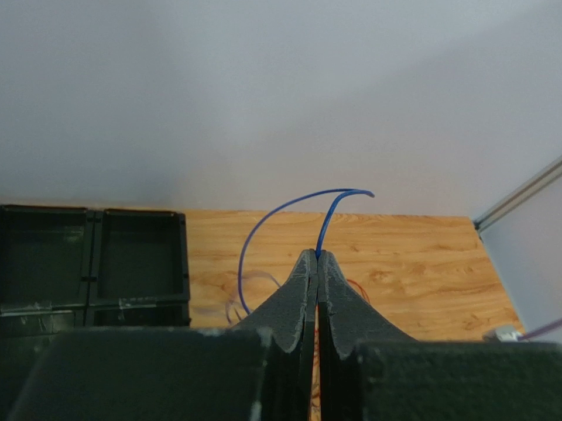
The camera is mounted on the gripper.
- the point at (311, 104) z-depth: 53.6 cm
- viewer distance to the point at (252, 375): 3.2 cm
- deeper object, the point at (507, 273) vs the point at (180, 320): the point at (507, 273)
- camera-to-point at (255, 274) distance: 66.9 cm
- direct distance the point at (311, 104)–the point at (507, 273): 73.9 cm
- camera depth of the point at (274, 114): 54.0 cm
- the point at (482, 66) range from camera: 52.3 cm
